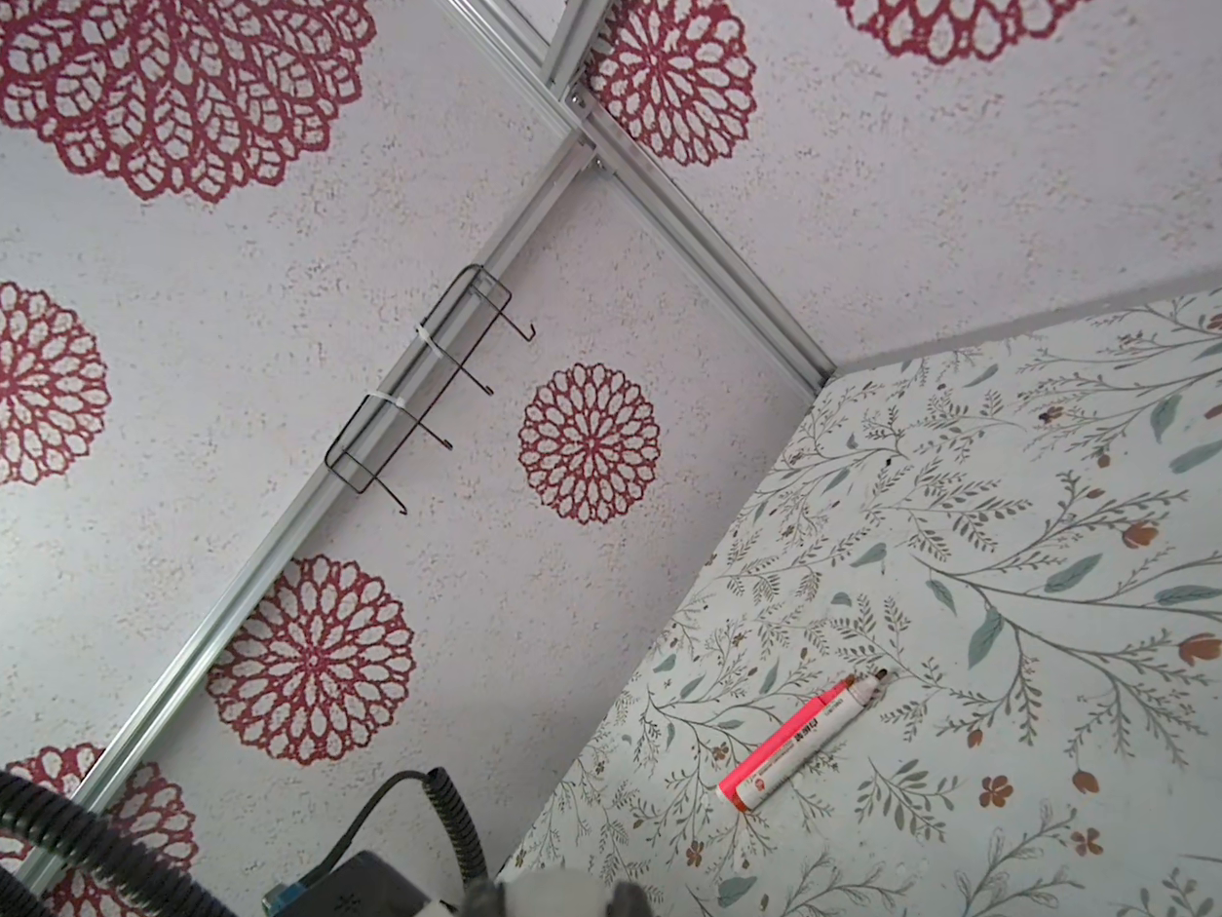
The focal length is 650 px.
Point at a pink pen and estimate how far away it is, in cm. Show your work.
Position in the image: (834, 708)
Edges: (729, 800), (880, 669)
Apparent size = sqrt((880 - 729)^2 + (800 - 669)^2) = 200 px
Physical size: about 12.9 cm
Distance from the camera = focal length * physical size / apparent size = 650 * 12.9 / 200 = 41.9 cm
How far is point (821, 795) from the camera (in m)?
0.410
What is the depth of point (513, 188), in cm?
69.9
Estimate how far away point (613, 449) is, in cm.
75.6
